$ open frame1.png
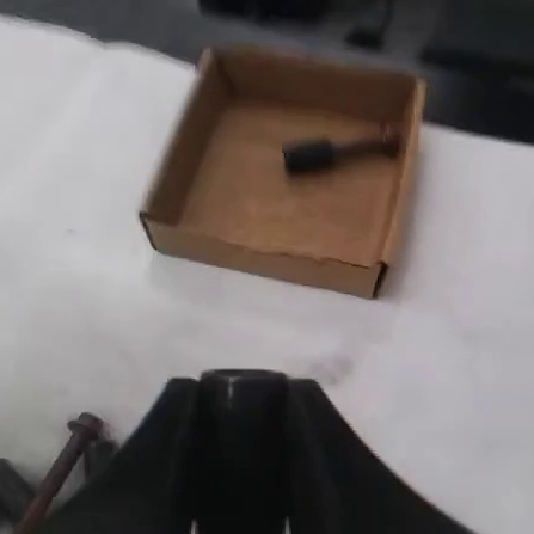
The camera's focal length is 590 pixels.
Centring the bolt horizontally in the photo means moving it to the right.
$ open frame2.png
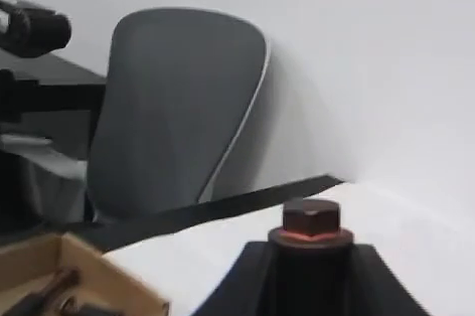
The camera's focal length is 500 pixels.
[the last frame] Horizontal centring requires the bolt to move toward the left.
